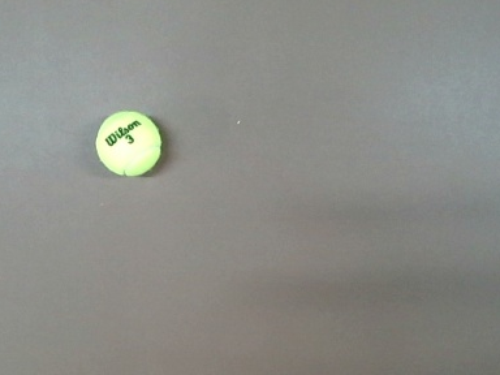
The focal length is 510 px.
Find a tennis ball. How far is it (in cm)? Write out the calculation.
Pixel: (128, 142)
Edge pixels: (128, 111), (128, 175)
Size in pixels = 175 − 111 = 64 px
Actual size ≈ 6.6 cm
Distance = focal length × actual size / size in pixels = 510 × 6.6 / 64 = 52.6 cm
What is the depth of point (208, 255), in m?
0.601
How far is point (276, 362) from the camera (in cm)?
62.6
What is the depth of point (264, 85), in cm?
56.4
